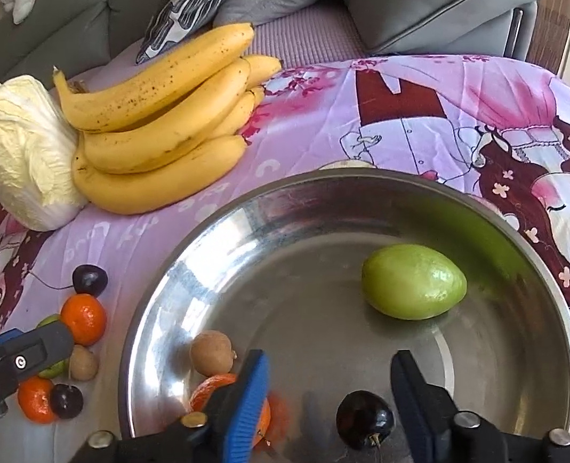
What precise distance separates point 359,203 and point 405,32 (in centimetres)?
29.9

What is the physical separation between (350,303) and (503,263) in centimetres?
9.1

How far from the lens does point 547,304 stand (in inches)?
4.80

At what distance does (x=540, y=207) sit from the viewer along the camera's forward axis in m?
0.177

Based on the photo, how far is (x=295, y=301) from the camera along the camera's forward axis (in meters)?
0.190

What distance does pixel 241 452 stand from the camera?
74 mm

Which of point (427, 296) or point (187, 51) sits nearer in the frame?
point (427, 296)

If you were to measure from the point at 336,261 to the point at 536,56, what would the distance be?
0.578 metres

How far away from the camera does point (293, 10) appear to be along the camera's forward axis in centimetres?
47.4

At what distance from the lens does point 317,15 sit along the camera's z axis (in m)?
0.473

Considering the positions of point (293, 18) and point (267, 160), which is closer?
point (267, 160)

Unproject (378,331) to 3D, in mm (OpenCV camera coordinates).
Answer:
(51, 54, 167)

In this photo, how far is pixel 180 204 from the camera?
0.271 m

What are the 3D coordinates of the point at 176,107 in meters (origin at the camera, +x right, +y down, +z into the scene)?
(-0.092, -0.104, 0.250)

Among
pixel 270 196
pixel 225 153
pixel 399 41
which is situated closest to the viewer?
pixel 270 196

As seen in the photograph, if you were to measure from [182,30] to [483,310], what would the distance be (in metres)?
0.609

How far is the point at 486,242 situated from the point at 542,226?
0.061 m

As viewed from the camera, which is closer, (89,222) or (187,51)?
(187,51)

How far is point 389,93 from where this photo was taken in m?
0.299

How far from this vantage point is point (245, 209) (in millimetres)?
200

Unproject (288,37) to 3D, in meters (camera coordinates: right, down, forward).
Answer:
(-0.004, -0.302, 0.446)

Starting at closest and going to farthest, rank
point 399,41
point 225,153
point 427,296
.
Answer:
point 427,296, point 225,153, point 399,41

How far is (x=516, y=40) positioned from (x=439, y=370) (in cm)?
48.2
